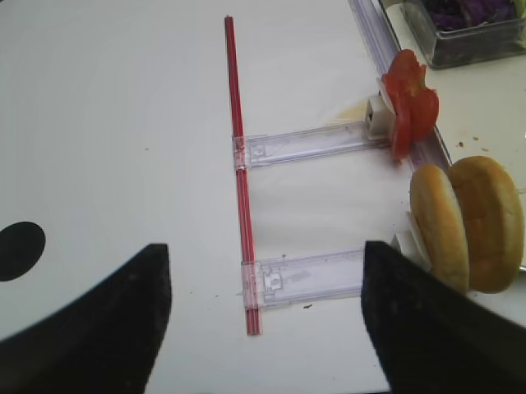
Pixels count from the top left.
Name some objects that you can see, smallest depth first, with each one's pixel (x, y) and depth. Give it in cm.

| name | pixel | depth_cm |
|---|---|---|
| bread bun | [434, 204] | 25.1 |
| bread bun | [488, 199] | 25.5 |
| red rod | [252, 316] | 32.2 |
| clear plastic rail | [283, 281] | 33.3 |
| red tomato slice | [424, 107] | 34.4 |
| white cutting board | [482, 105] | 40.0 |
| clear plastic rail | [250, 152] | 40.9 |
| clear plastic container | [441, 49] | 41.3 |

